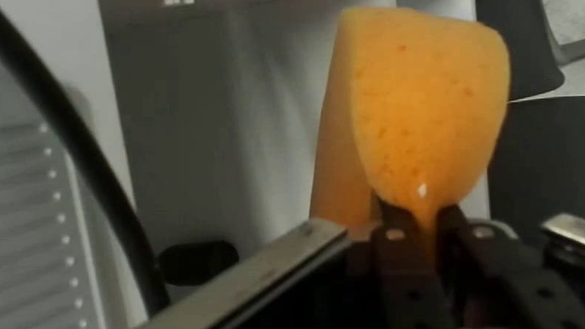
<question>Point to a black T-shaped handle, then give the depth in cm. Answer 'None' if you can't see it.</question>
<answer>None</answer>
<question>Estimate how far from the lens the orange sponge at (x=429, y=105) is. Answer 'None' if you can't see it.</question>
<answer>14.3 centimetres</answer>
